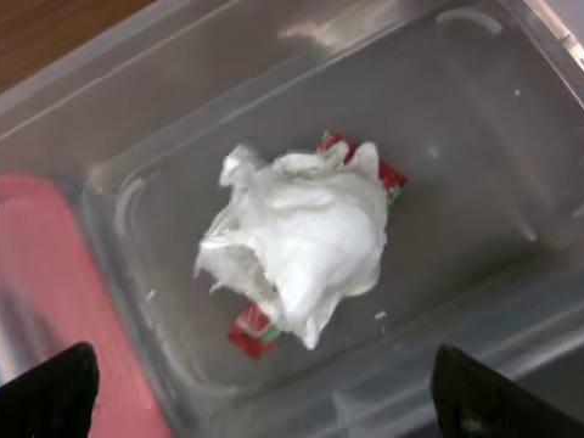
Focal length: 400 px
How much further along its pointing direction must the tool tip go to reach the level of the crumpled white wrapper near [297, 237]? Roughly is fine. I'd say 9 centimetres.
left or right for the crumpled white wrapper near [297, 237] My answer: right.
